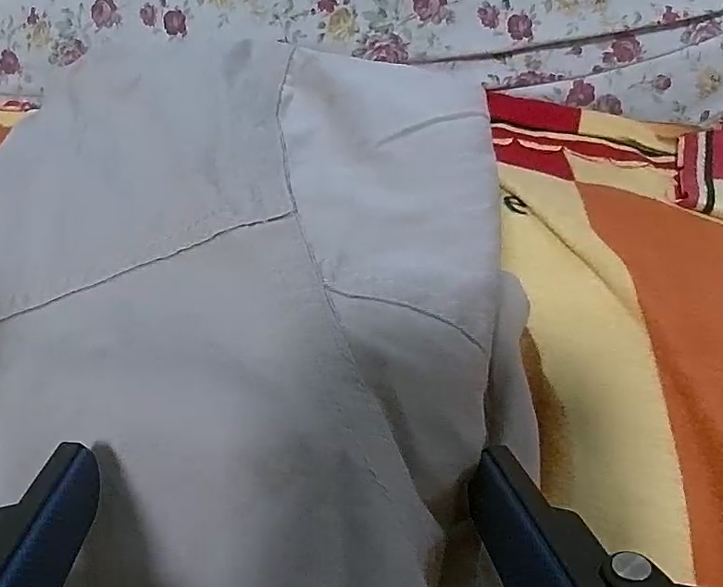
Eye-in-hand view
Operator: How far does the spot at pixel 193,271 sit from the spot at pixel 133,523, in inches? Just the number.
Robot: 2.7
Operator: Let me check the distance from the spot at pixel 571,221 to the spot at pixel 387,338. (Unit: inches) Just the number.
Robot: 7.8
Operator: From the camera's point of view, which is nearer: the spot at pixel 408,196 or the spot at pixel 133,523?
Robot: spot at pixel 133,523
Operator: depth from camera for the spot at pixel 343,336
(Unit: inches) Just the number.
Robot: 4.9
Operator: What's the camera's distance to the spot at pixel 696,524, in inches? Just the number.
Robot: 6.6
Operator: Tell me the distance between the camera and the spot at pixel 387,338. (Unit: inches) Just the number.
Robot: 4.9
